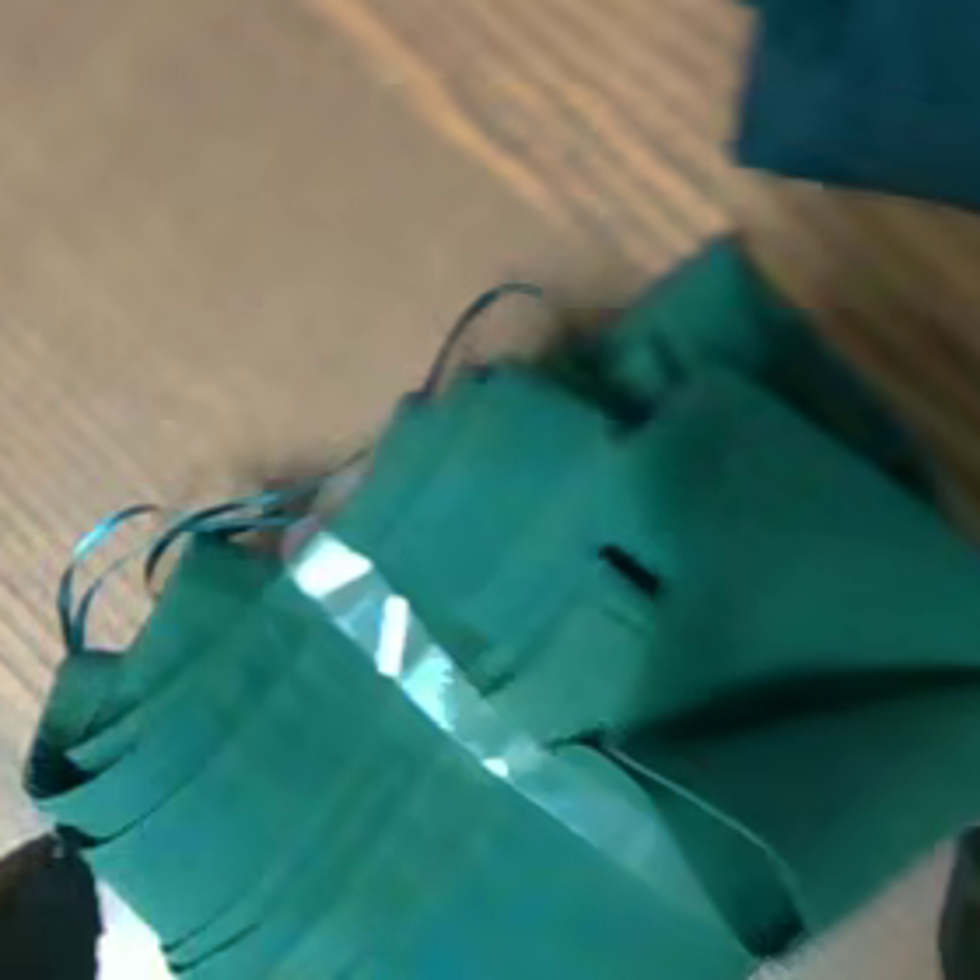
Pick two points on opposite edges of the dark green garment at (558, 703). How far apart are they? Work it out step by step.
Real size ≈ 19.2 cm
Edges: (184, 973), (911, 450)
Size in pixels = sqrt((911 - 184)^2 + (973 - 450)^2) = 896 px
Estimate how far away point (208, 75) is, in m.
0.297
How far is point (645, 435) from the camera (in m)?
0.205
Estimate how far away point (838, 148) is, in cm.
23.7
